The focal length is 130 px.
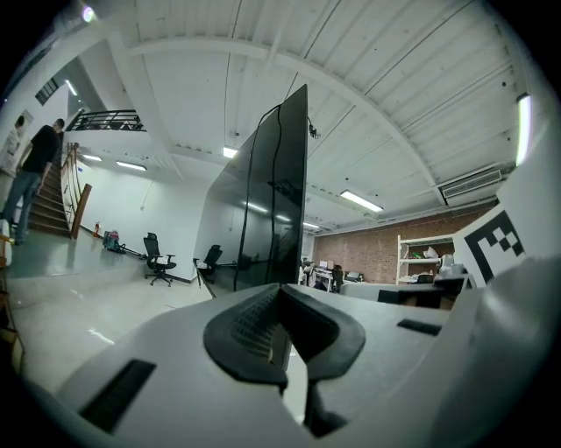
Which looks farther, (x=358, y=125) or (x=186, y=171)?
(x=186, y=171)

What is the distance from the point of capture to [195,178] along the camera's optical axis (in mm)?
3250

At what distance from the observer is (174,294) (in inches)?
78.52

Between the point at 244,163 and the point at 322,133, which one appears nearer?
the point at 244,163

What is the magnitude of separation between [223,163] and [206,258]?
2.35 meters

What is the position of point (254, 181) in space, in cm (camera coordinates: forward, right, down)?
(36.8, -7.0, -12.1)

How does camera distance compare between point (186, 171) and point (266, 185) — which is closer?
point (266, 185)

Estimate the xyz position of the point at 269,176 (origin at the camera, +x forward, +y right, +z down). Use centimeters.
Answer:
(31.1, -2.3, -11.5)

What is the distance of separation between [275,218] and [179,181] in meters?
4.13

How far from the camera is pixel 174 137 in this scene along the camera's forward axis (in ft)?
6.12

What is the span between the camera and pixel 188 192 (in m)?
3.14

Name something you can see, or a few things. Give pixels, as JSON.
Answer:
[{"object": "person", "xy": [31, 171]}]

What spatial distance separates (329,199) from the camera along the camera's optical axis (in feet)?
10.01

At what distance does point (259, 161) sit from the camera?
383 mm

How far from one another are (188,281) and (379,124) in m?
4.77

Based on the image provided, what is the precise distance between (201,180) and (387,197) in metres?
4.86

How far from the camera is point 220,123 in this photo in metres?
1.61

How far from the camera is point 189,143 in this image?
2027 mm
